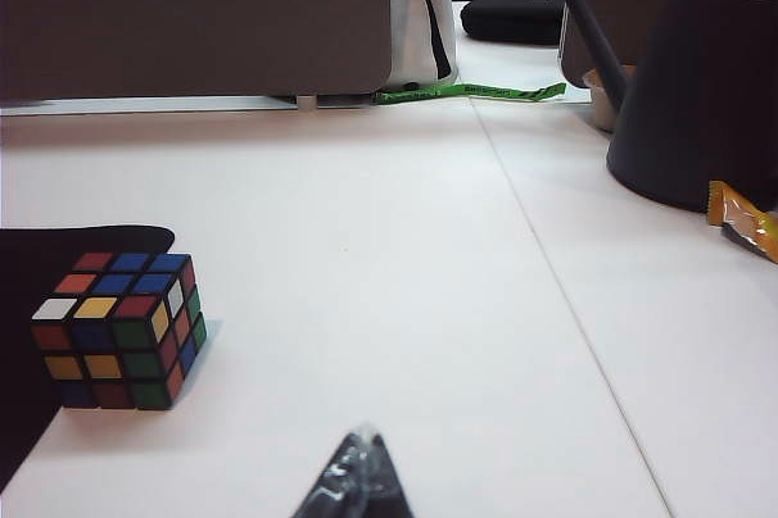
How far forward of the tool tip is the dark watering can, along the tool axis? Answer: Around 37.5cm forward.
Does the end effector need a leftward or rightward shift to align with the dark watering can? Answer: Right, that's it.
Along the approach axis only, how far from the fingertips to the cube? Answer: That'd be 13.8cm.
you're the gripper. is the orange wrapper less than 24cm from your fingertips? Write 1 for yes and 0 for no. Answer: 0
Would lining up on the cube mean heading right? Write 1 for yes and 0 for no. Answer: 0
